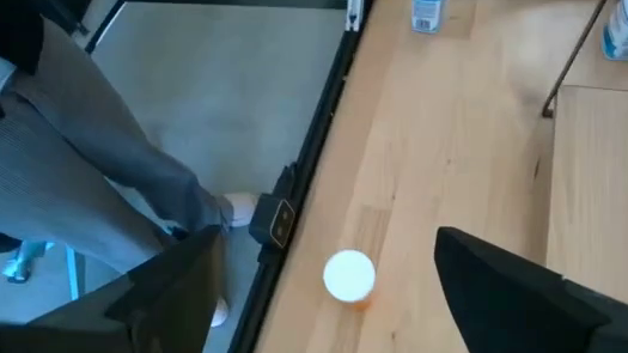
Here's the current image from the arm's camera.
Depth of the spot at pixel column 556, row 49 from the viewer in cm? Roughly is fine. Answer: About 49 centimetres.
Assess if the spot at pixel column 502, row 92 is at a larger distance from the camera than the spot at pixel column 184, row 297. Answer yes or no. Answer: Yes.
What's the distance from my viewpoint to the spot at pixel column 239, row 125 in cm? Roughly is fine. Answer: About 156 centimetres.
